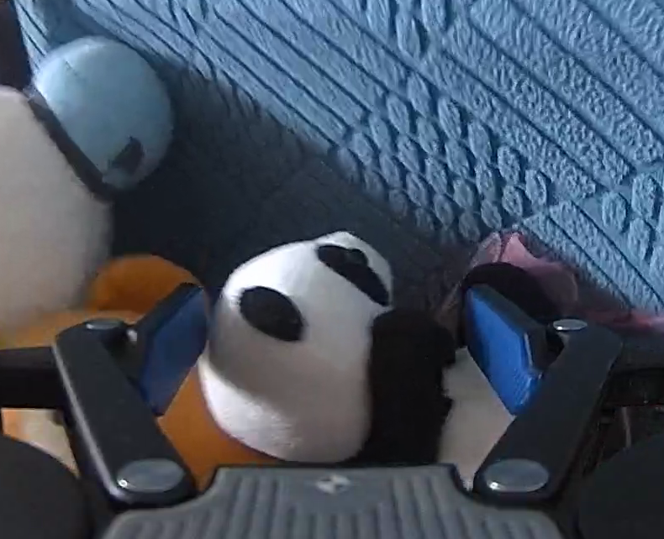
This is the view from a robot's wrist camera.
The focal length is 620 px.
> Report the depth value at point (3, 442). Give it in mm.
61 millimeters
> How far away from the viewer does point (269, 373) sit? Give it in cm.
12.8 centimeters
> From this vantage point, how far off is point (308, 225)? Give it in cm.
24.4 centimeters
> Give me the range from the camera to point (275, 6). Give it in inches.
6.8 inches
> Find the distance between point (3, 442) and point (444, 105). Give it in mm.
142 millimeters
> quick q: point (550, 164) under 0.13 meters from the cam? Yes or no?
No
